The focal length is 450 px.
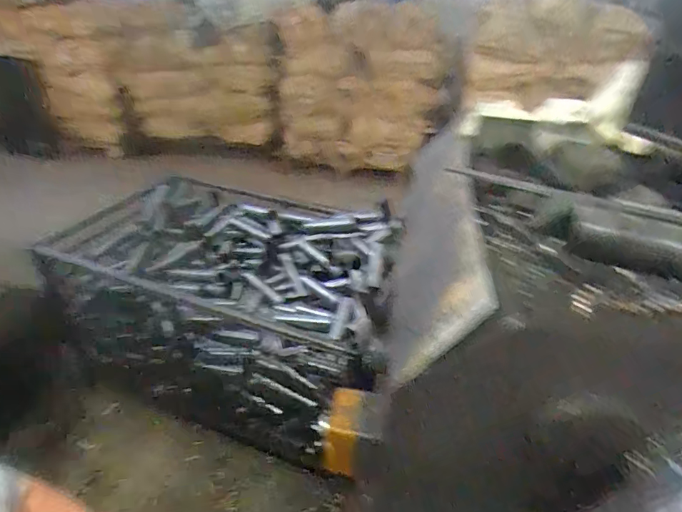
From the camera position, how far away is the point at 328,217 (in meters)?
1.58

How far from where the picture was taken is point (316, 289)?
1.45 m

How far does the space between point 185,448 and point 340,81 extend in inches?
84.70

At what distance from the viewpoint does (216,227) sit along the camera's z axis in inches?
66.49

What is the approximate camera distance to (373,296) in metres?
1.35

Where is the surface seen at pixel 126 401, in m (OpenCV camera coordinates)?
(-0.709, 0.479, 1.485)

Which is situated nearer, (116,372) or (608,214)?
(608,214)

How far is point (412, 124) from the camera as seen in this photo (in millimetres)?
2650

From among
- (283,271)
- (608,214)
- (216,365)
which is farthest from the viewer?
(283,271)

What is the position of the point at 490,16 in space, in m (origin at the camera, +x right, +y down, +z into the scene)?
(0.811, -1.299, 2.448)

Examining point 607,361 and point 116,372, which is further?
point 116,372

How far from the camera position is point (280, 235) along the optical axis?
162.7 centimetres

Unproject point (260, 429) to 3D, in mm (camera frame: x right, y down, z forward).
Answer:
(-247, 529, 1377)

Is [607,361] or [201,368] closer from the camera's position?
[607,361]

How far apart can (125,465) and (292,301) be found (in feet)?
2.48

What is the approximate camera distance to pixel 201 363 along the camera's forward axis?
4.427 feet

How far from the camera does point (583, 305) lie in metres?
0.37

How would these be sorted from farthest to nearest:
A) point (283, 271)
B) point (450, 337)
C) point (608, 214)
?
point (283, 271) → point (608, 214) → point (450, 337)

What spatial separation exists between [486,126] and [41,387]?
5.193ft

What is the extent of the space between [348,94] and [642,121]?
7.929 ft

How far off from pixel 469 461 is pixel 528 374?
0.14 metres

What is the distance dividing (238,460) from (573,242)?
131.5 centimetres

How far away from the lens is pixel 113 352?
1457mm
